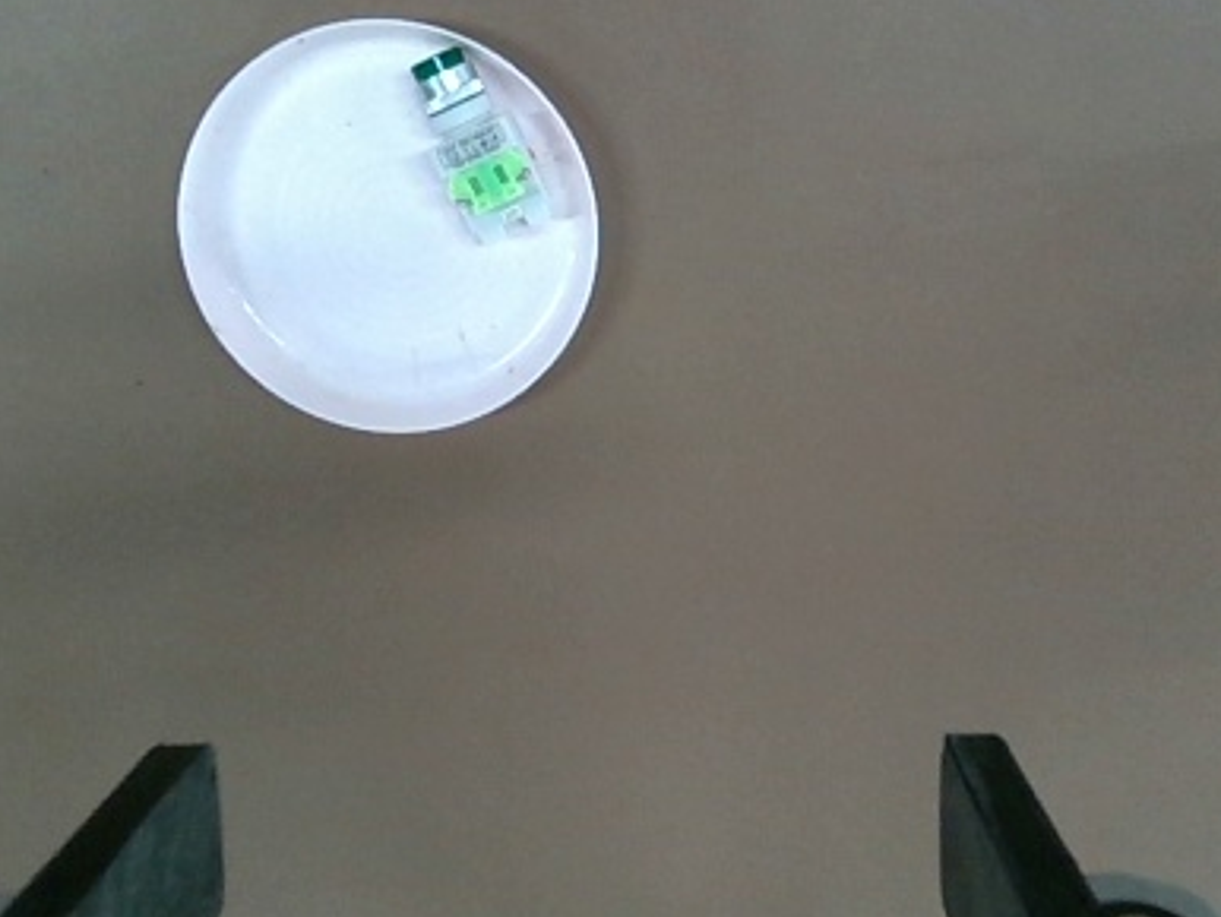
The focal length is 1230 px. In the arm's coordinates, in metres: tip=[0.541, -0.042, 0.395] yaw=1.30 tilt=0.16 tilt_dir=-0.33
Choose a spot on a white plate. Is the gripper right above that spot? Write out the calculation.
White plate: at (343, 276)
Spot straight below the gripper: (648, 220)
Error right in the picture ≈ -0.140 m
Error up in the picture ≈ -0.023 m
Picture right, in the arm's axes = (cos(yaw), sin(yaw)) = (cos(1.30), sin(1.30)) = (0.267, 0.964)
Picture up, in the arm's axes = (-sin(yaw), cos(yaw)) = (-0.964, 0.267)
Move = error right * picture right + error up * picture up = -0.140 * (0.267, 0.964) + (-0.023) * (-0.964, 0.267) = (-0.015, -0.141) m
New position = tip + move = (0.541, -0.042) + (-0.015, -0.141) = (0.526, -0.183) m
Distance to move = sqrt((-0.015)^2 + (-0.141)^2) = 0.142 m
Lined up (within 0.02 m)? 0.142 >= 0.02, so no
